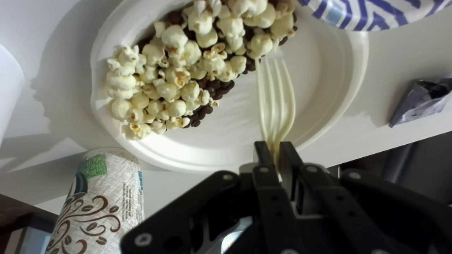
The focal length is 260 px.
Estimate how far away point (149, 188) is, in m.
0.344
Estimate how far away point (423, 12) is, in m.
0.158
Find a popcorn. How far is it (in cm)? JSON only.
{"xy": [121, 106], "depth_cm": 19.0}
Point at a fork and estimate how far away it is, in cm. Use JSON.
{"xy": [275, 87], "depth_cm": 17.5}
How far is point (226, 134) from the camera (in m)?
0.278
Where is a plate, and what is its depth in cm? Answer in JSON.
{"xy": [325, 52], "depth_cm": 20.6}
